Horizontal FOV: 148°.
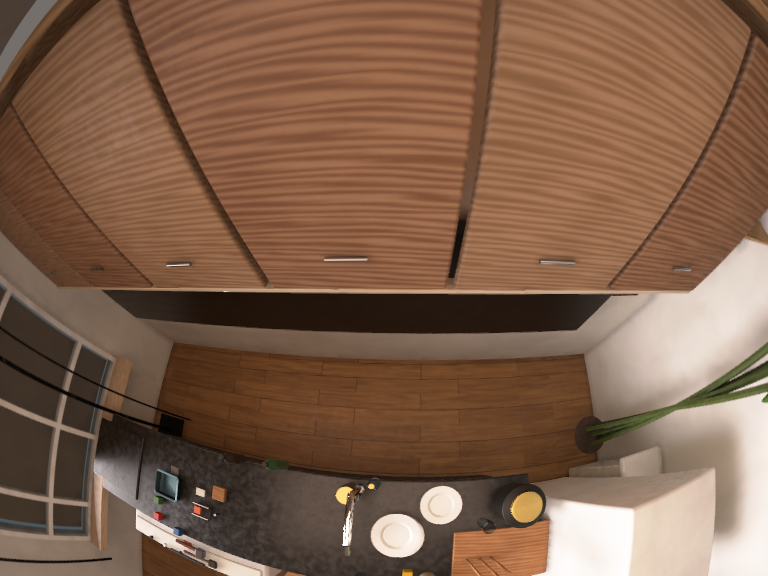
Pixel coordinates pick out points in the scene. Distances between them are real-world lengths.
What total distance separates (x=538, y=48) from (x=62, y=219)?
1514 millimetres

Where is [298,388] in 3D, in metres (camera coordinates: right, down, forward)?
(-0.783, 0.920, 2.546)

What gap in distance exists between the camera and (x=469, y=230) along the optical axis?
2.299ft

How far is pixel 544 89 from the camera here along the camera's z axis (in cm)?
37.6

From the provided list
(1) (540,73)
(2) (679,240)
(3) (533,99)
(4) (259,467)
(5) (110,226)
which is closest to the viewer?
(1) (540,73)

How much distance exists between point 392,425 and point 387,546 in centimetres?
121.6

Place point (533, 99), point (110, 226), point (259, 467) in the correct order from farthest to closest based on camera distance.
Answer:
point (259, 467) → point (110, 226) → point (533, 99)

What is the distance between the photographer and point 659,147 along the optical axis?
39.7 centimetres

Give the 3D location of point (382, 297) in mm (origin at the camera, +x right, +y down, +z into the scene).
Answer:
(-7, 47, 1468)

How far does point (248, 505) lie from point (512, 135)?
2014mm

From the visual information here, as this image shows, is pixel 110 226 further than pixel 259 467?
No

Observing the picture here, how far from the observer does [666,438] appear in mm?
1164

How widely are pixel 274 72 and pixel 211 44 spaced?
0.132m

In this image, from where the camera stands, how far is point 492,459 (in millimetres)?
2087

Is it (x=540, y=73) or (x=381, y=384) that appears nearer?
(x=540, y=73)

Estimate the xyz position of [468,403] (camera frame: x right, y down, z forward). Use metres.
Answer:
(0.730, 0.998, 2.374)

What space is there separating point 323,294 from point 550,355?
224.8cm

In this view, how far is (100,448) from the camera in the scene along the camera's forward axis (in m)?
1.350

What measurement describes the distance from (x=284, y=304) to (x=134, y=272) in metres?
0.831

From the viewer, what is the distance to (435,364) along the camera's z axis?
2.592 meters

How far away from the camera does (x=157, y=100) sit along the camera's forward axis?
1.286ft

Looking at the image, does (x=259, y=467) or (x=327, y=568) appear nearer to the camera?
(x=327, y=568)

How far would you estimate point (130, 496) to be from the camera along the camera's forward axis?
1200 mm
